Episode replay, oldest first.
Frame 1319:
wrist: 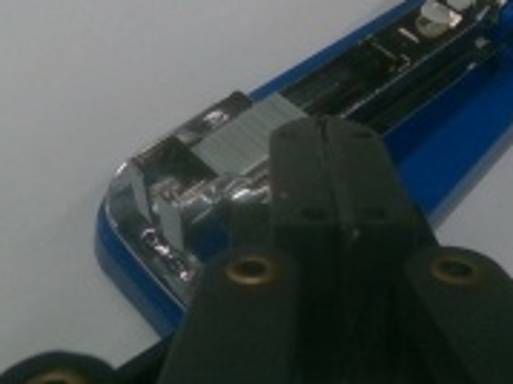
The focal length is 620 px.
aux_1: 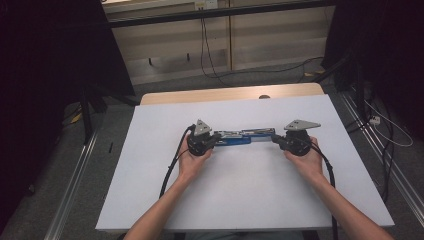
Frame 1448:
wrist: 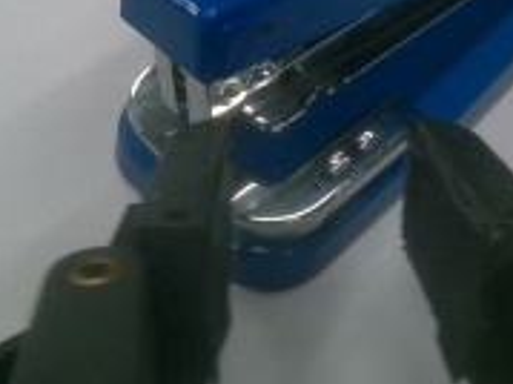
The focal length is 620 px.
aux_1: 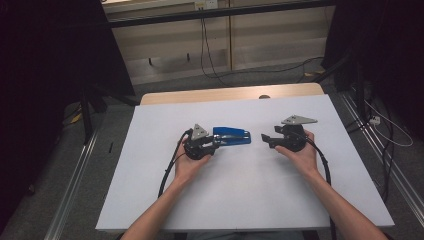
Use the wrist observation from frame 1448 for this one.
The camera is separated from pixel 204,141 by 8.9 cm.
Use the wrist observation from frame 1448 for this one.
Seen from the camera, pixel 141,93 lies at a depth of 13.2 cm.
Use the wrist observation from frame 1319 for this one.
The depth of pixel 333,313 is 7.8 cm.
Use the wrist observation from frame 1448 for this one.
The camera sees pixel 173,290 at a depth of 7.3 cm.
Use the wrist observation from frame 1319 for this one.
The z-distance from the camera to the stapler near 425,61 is 14.0 cm.
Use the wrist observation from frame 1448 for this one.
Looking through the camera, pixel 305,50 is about 11.9 cm away.
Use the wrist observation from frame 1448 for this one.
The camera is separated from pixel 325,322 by 12.1 cm.
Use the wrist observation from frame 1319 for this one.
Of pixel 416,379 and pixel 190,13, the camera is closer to pixel 416,379.
